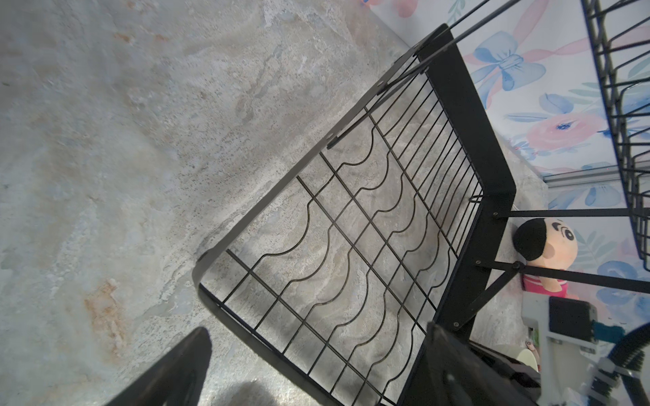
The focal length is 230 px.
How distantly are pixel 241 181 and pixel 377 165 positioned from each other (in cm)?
17.6

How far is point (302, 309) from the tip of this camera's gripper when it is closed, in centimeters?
15.4

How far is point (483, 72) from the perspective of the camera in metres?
0.421

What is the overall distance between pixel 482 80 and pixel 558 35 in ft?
0.348

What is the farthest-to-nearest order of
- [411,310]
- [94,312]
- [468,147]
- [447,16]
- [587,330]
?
[468,147] > [447,16] > [411,310] > [587,330] > [94,312]

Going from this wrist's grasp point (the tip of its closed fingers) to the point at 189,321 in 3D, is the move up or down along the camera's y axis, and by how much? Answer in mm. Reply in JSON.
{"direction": "down", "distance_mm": 39}

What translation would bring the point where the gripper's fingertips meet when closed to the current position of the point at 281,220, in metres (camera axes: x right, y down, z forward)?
(-0.040, -0.038, 0.139)

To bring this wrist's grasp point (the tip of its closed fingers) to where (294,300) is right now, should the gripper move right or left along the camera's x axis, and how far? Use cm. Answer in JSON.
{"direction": "left", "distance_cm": 2.7}

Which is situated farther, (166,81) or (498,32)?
(498,32)

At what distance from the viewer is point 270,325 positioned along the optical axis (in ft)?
0.729

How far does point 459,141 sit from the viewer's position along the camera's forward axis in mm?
402

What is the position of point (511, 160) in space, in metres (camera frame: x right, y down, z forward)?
(0.454, -0.103, 0.538)

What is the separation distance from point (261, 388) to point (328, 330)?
8.1 centimetres

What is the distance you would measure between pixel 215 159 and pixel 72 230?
0.353 ft

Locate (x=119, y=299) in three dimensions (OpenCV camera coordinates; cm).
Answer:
(-14.9, 6.5, 16.8)

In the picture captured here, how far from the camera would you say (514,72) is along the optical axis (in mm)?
410

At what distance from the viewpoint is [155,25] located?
0.190 metres

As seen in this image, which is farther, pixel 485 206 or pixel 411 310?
pixel 485 206

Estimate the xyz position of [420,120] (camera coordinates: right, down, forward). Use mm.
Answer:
(159, -128, 359)

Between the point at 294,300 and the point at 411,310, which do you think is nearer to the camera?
the point at 294,300

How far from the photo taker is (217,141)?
209 mm

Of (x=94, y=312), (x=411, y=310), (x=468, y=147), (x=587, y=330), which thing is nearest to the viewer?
(x=94, y=312)

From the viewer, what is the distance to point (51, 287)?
15.1cm

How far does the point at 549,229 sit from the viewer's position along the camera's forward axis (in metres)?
0.462

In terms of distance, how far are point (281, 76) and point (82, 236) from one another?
21.6cm

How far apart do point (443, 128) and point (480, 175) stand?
107 mm

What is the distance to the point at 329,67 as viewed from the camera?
279mm
